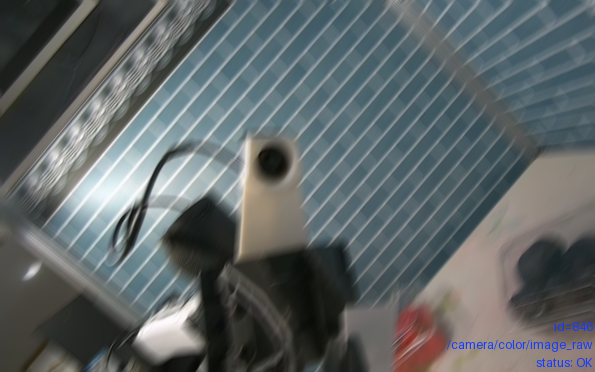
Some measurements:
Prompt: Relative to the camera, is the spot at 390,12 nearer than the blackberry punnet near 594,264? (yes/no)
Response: no

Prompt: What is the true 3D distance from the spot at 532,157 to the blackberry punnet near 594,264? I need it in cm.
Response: 50.2 centimeters

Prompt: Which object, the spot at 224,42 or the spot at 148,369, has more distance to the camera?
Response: the spot at 224,42

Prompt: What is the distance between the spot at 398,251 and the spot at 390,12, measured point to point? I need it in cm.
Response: 59.4 centimeters

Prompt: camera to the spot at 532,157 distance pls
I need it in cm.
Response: 66.7 centimeters

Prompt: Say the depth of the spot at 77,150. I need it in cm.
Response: 76.2 centimeters

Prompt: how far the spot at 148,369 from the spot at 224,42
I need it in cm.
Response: 65.2 centimeters

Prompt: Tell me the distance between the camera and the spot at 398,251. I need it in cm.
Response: 73.0 centimeters

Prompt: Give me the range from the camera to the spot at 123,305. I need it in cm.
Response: 76.1 centimeters

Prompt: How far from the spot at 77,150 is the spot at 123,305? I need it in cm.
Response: 37.6 centimeters

